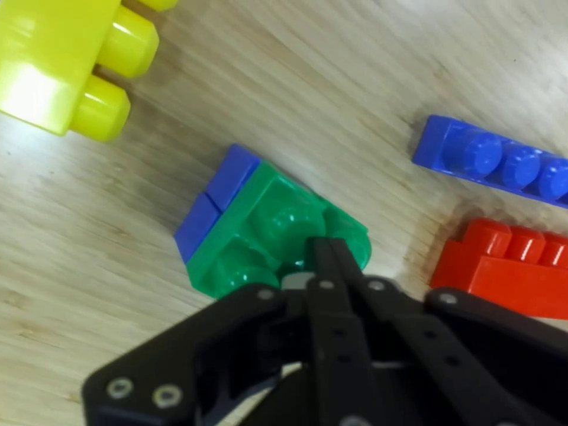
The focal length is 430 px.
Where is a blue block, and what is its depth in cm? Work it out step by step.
Location: (467, 152)
Opposite edges: (505, 189), (520, 143)
Apparent size = sqrt((520 - 505)^2 + (189 - 143)^2) = 48 px
True size ≈ 2.9 cm
Distance from the camera = focal length * true size / apparent size = 430 * 2.9 / 48 = 26.0 cm
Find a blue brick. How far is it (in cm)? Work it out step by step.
Location: (238, 166)
Opposite edges: (211, 200), (248, 151)
Apparent size = sqrt((248 - 211)^2 + (200 - 151)^2) = 61 px
True size ≈ 3.2 cm
Distance from the camera = focal length * true size / apparent size = 430 * 3.2 / 61 = 22.6 cm
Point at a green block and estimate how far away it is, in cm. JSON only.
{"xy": [251, 250], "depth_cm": 18.3}
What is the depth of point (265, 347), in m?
0.122
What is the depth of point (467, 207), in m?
0.303
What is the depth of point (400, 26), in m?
0.243
